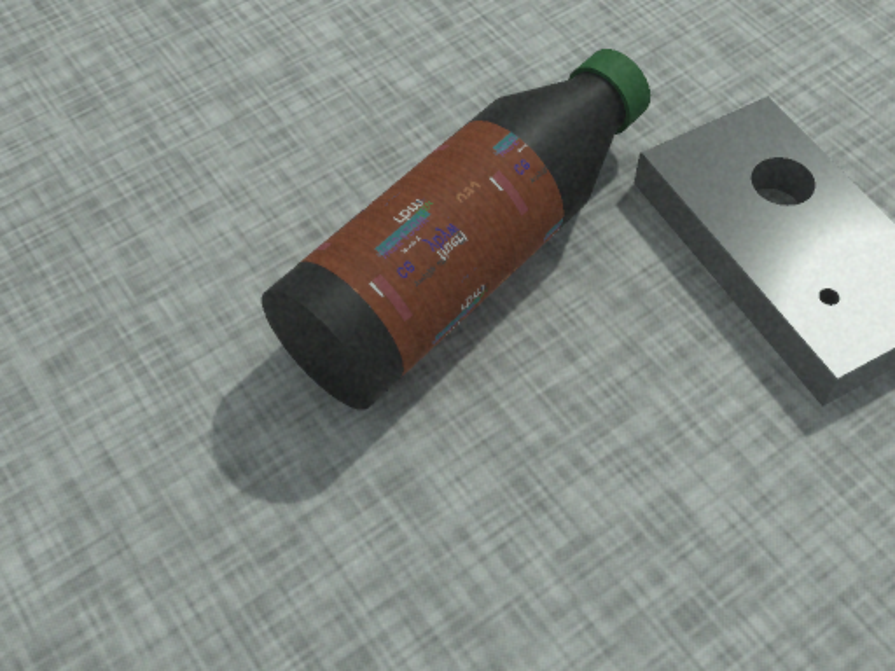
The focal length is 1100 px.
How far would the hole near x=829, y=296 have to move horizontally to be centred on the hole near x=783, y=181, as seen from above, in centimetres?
5
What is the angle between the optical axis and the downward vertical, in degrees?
33
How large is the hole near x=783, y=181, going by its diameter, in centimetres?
2
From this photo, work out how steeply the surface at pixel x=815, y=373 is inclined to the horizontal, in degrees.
90
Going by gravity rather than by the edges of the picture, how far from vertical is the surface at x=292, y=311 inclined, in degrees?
0
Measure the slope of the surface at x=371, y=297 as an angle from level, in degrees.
26
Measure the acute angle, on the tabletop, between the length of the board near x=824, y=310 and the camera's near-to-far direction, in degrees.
27
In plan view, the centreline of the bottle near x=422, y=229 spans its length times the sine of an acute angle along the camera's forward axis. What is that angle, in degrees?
48
